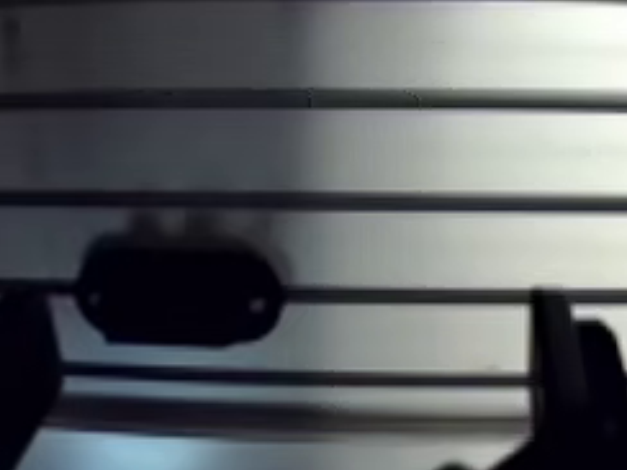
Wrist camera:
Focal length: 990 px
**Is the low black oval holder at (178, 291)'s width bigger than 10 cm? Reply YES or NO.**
NO

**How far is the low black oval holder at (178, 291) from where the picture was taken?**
Maybe 45.4 cm.

